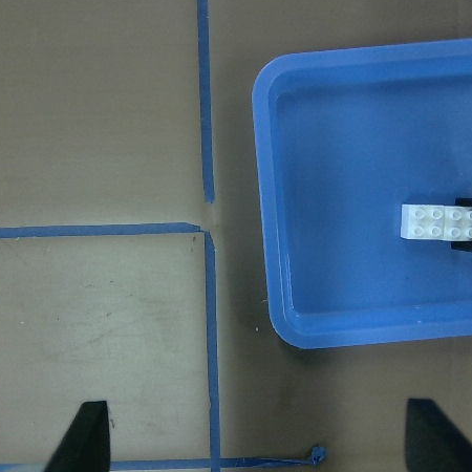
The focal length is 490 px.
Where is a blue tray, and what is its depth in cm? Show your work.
Location: (367, 131)
Opposite edges: (401, 45), (425, 338)
Span in pixels = sqrt((425 - 401)^2 + (338 - 45)^2) = 294 px
True span: about 26.5 cm
Depth = focal length * true span / span in pixels = 490 * 26.5 / 294 = 44.2 cm
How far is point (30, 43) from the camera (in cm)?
45.8
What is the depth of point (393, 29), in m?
0.455
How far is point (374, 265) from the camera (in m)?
0.474
